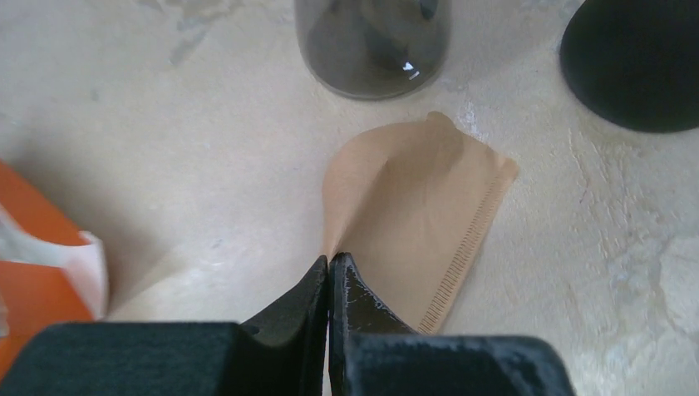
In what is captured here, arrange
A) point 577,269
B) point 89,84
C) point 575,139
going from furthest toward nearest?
point 89,84 → point 575,139 → point 577,269

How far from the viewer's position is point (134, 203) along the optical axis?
204 mm

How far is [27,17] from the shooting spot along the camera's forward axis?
0.861 feet

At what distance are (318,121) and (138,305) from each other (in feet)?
0.45

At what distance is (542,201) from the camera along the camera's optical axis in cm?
17.7

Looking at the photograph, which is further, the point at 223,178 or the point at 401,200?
the point at 223,178

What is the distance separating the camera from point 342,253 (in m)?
0.14

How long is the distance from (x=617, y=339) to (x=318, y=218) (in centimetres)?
14.9

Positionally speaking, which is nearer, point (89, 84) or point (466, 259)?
point (466, 259)

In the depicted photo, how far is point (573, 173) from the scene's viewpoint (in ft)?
0.59

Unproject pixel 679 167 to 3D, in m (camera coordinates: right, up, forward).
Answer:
(0.166, 0.015, 0.175)

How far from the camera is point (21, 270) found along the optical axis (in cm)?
16.1

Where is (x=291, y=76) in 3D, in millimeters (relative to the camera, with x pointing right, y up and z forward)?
(-36, 75, 220)

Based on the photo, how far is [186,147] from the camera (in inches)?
8.35

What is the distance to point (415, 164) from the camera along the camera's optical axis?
170 mm

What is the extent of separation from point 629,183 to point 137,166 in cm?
26.9

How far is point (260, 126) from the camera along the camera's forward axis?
21.1 centimetres

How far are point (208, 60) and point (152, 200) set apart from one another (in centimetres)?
9.6

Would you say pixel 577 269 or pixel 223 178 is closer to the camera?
pixel 577 269

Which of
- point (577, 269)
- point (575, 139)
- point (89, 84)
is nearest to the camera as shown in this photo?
point (577, 269)

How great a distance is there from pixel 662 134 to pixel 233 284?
23.5 centimetres

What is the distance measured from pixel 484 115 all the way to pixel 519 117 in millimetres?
19

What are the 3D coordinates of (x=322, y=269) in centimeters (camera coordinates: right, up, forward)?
(-0.9, -2.4, 12.0)
